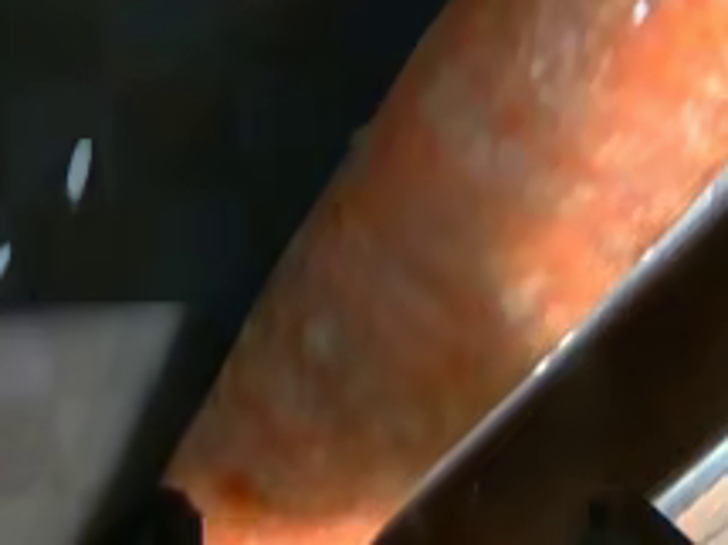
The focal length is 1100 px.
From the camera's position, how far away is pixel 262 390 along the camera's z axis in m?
0.10

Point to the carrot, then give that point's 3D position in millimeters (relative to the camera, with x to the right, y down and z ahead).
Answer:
(472, 255), at (9, -2, 91)

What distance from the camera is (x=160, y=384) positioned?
0.414 feet

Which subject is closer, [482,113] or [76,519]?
[482,113]

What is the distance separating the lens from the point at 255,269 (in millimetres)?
120

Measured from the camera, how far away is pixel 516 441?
12.7 cm

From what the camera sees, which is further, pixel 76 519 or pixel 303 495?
pixel 76 519

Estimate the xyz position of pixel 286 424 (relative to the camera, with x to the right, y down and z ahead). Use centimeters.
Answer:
(-0.7, 1.4, 10.3)

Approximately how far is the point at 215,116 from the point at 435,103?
0.099 feet

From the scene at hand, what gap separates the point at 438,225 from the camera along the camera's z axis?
0.298ft

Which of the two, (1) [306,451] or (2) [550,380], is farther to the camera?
(2) [550,380]

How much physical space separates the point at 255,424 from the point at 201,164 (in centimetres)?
2.8

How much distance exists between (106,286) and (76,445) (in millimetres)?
21

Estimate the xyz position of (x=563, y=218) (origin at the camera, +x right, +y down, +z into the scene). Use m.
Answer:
(0.016, -0.004, 0.088)

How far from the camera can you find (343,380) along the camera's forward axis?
9.9cm

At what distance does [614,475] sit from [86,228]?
6.2cm

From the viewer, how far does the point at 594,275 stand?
0.303 feet

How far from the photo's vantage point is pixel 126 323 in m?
0.12
